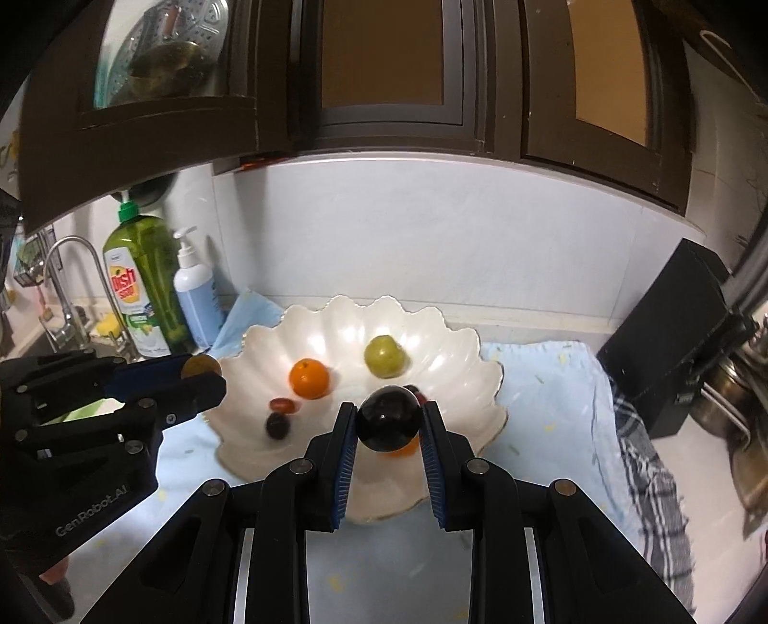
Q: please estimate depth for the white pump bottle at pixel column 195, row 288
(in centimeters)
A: 34 centimeters
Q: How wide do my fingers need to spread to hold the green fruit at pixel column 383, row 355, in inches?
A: 2 inches
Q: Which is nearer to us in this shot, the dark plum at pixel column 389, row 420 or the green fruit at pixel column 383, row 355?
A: the dark plum
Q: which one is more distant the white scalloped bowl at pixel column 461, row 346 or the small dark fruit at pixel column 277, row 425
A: the white scalloped bowl
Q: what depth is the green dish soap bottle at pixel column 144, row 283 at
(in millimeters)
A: 293 millimeters
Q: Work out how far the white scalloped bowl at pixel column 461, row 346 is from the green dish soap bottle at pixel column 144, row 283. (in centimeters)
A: 42 centimeters
